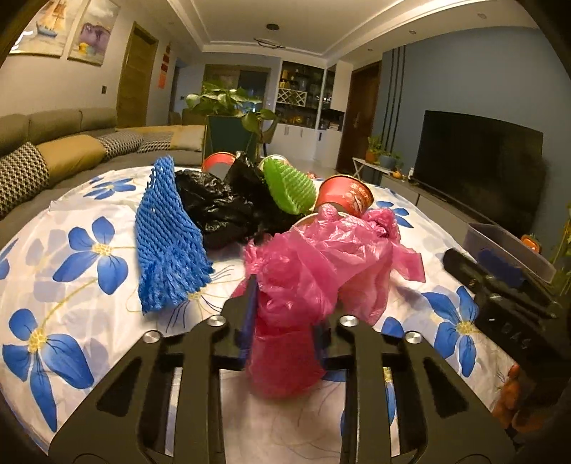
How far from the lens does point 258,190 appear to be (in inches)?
9.27

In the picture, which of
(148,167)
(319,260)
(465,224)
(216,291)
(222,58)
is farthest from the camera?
(222,58)

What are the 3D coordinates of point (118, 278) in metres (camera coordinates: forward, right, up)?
(0.138, -0.137, -0.042)

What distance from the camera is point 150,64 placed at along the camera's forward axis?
7.273 feet

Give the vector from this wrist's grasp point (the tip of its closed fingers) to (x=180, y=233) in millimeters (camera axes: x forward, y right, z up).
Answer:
(13, -74, 30)

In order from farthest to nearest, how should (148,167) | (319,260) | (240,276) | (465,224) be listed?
(465,224), (148,167), (240,276), (319,260)

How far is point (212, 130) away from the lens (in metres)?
0.59

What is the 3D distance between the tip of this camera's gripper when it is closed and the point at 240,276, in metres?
0.06

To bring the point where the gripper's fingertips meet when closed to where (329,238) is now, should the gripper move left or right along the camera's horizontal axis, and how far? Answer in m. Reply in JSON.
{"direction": "right", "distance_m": 0.023}

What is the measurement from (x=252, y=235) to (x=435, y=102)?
9.152 ft

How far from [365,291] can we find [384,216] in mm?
148

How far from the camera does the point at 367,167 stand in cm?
317.4

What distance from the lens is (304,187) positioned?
266mm

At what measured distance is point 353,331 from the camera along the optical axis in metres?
0.07

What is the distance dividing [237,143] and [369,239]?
1.957ft

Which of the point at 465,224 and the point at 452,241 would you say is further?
the point at 465,224

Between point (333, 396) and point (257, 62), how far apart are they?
5518 millimetres

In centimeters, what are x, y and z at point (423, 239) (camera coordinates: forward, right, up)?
(26.0, 19.6, -1.6)

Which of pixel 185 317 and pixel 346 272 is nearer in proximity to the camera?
pixel 346 272

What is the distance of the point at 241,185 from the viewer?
0.789ft

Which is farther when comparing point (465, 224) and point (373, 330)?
point (465, 224)

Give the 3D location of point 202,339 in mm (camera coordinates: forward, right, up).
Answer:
(65, -28, -39)

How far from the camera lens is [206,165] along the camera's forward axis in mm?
362

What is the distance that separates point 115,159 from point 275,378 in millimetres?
1952

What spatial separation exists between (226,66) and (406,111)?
4.01 metres

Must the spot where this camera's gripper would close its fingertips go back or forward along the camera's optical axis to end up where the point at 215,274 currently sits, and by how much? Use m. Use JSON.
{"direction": "forward", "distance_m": 0.046}

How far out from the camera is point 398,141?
2.56 m
